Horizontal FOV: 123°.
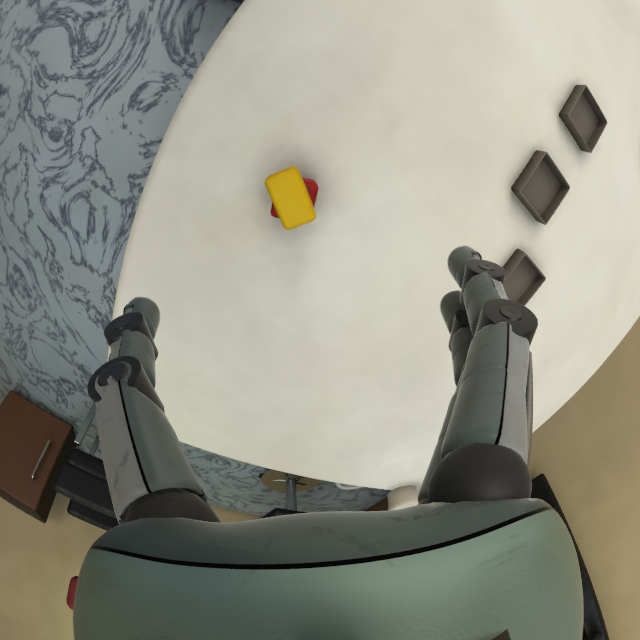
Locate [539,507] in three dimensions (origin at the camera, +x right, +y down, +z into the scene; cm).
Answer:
(3.1, 2.7, 2.8)

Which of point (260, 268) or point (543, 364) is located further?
point (543, 364)

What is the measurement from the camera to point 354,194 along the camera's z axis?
296 millimetres

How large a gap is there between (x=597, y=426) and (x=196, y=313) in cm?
213.8

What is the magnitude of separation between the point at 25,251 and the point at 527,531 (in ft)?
5.815

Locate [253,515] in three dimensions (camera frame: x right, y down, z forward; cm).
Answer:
(-67.3, 197.9, 252.2)

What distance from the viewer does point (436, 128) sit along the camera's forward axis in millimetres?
257

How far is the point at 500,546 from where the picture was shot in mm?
23

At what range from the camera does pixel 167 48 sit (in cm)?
62.1

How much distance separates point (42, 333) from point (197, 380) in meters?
1.607

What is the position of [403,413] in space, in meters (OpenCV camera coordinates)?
(0.151, 0.169, 0.507)

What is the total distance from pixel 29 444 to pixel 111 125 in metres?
2.120

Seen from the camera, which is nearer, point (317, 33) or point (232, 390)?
point (317, 33)

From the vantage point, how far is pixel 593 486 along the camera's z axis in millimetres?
1025

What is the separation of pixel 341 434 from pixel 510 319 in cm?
50.5

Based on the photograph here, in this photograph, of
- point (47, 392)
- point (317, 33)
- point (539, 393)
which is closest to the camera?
point (317, 33)

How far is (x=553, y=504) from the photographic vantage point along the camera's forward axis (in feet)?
3.682

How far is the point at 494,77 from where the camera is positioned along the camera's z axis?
0.217m

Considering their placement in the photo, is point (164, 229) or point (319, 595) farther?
point (164, 229)

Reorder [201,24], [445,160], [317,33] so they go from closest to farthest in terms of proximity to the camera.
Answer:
[317,33], [445,160], [201,24]

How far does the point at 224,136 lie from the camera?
0.251 meters

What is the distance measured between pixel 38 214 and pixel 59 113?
465mm

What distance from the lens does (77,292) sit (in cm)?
109.3
